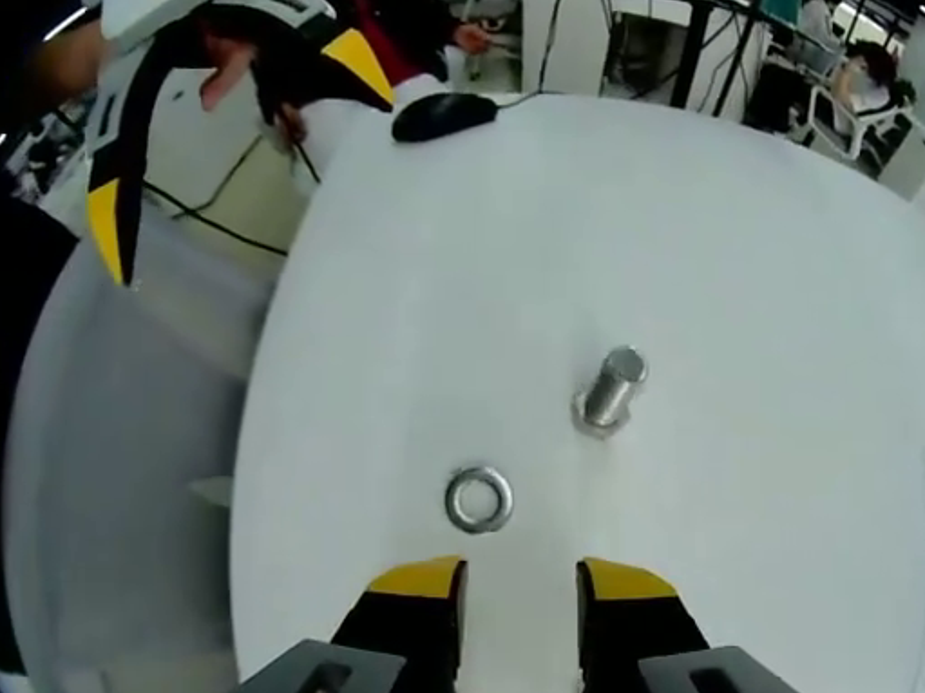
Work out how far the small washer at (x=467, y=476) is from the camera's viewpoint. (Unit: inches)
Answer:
The depth is 7.9 inches.
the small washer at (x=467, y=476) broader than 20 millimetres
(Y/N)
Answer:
Y.
